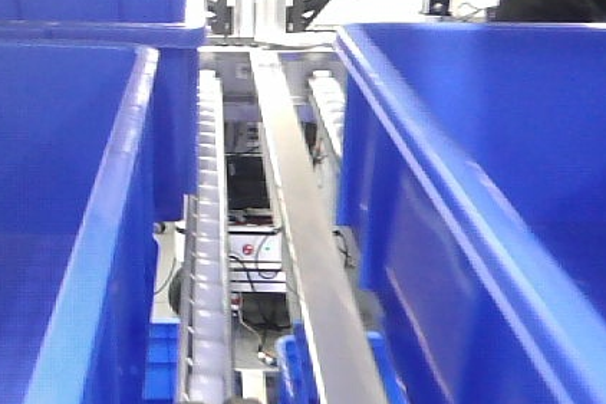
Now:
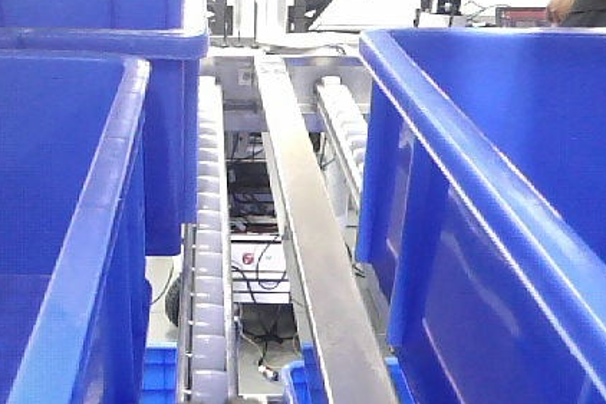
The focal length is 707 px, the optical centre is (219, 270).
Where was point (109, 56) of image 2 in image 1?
[123, 45]
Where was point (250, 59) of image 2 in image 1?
[247, 54]
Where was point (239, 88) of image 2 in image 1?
[237, 81]
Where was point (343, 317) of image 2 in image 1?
[321, 264]
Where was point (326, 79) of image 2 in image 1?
[317, 73]
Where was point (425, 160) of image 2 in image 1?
[385, 128]
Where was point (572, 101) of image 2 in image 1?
[521, 85]
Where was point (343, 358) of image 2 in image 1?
[319, 294]
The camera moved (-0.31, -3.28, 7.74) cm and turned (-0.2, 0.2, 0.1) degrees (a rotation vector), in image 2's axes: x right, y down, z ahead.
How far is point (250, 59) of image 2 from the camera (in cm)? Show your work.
In image 1: (247, 54)
Lens distortion: small
Corrected for the turn = (247, 54) rotated by (0.2, -0.2, -0.1) degrees = (244, 51)
Disparity in y = 51 - 59 = -8 px, too small to triangulate
Depth by eye ≈ 95.4 cm
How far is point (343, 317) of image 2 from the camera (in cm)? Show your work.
In image 1: (321, 264)
Lens distortion: small
Corrected for the turn = (321, 264) rotated by (0.2, -0.2, -0.1) degrees = (318, 261)
Disparity in y = 261 - 317 = -56 px
Pixels from centre = 261 - 270 = -9 px
Depth = (focal length * move down - pixels from centre * move ahead) / disparity = (707 * (-3.28) - (-9) * 7.74) / (-56) = (-2318.96 - (-69.66)) / (-56) = -2249.3 / (-56) = 40.2 cm
